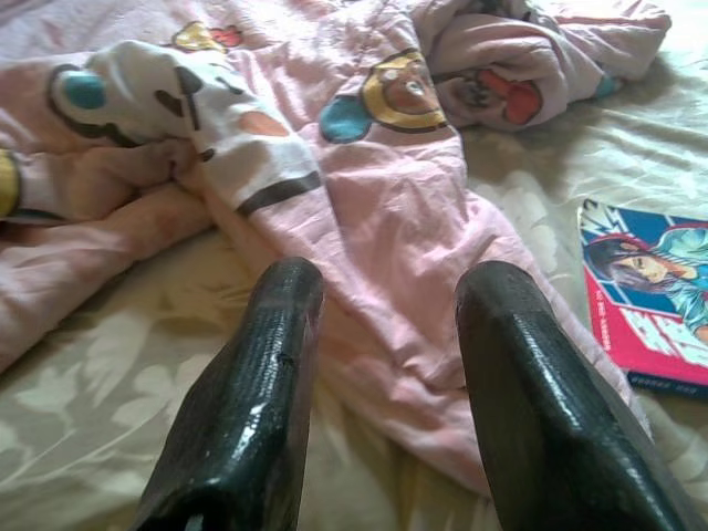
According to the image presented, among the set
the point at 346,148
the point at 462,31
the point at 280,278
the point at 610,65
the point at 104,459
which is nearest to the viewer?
the point at 280,278

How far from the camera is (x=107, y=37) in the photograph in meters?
0.444

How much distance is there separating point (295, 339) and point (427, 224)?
0.192m

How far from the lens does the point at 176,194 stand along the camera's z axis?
30.1cm

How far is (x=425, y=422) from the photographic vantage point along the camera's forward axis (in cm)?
21.6

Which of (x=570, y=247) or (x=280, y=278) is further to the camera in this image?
(x=570, y=247)

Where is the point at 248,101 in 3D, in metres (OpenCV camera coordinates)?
(-0.065, -0.103, 0.267)

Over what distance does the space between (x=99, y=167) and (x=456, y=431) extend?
261 millimetres

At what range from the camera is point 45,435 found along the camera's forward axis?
227 mm

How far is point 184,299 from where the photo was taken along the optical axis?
11.02 inches

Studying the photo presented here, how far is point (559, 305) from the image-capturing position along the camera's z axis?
231mm

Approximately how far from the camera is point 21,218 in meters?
0.266

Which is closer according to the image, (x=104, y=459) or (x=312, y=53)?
(x=104, y=459)

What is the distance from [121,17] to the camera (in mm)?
464

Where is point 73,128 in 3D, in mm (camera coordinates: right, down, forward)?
(-173, -88, 271)

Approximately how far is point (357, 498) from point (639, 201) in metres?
0.299

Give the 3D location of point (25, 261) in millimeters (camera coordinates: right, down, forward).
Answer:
(-190, -6, 254)

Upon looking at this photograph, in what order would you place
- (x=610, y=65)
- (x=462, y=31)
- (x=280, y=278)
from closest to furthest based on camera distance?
(x=280, y=278)
(x=462, y=31)
(x=610, y=65)

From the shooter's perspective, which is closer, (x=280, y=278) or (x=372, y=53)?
(x=280, y=278)

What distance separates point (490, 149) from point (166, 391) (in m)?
0.301

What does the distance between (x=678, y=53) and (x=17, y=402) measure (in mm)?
669

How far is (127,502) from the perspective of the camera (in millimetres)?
215

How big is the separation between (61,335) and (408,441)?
0.680 ft
